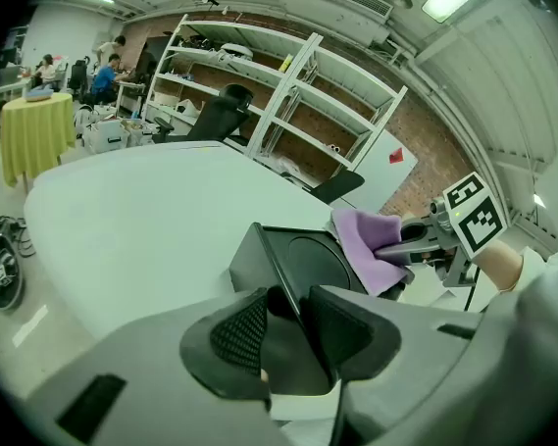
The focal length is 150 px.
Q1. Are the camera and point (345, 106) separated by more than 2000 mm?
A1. Nope

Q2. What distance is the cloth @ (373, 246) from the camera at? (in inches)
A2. Approximately 8.3 in

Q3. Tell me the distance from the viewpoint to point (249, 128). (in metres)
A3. Approximately 1.885 m

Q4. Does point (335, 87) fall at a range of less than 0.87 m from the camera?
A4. Nope

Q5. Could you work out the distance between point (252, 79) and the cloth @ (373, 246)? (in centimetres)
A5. Approximately 254.4 cm

